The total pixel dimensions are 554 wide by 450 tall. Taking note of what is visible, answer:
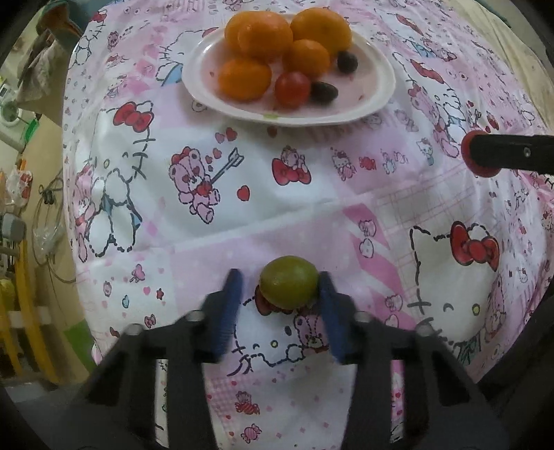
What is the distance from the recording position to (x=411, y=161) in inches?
5.68

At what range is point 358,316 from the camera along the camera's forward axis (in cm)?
7.6

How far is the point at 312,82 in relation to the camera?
0.152 metres

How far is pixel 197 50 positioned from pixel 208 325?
23.5 cm

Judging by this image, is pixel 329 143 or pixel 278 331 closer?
pixel 278 331

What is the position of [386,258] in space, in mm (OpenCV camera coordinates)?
(74, 25, 131)

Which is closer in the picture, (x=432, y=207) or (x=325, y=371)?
(x=325, y=371)

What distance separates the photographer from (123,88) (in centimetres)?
13.7

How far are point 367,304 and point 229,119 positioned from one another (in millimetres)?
160

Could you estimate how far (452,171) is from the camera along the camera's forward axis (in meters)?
0.140

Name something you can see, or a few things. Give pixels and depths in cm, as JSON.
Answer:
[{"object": "small red tomato", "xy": [292, 89], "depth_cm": 14.2}, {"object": "pink cartoon-print cloth", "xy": [311, 193], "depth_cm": 14.0}, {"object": "white plate", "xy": [374, 100], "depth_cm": 14.1}, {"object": "green fruit", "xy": [289, 282], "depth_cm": 10.6}]

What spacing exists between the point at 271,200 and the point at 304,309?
0.233ft

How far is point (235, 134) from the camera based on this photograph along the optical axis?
14.2cm

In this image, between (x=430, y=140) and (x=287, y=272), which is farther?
(x=430, y=140)

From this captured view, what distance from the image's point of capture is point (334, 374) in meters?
0.103

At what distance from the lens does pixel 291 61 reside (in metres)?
0.141

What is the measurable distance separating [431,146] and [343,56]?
4.71 inches

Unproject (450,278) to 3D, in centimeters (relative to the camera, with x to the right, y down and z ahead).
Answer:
(12.7, 4.2, 11.5)
